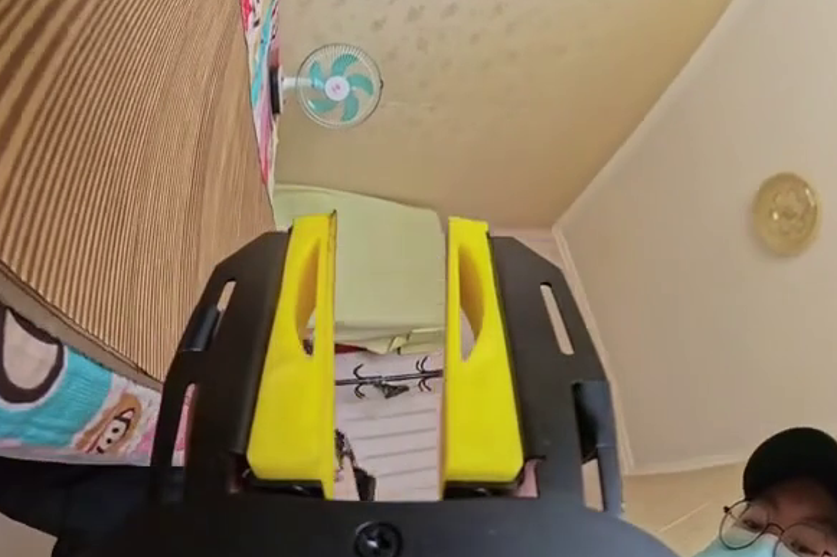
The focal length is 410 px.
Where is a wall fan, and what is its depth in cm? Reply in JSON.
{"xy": [340, 85], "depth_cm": 173.1}
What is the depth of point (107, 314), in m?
0.256
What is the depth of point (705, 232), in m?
2.093
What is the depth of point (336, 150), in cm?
244.3
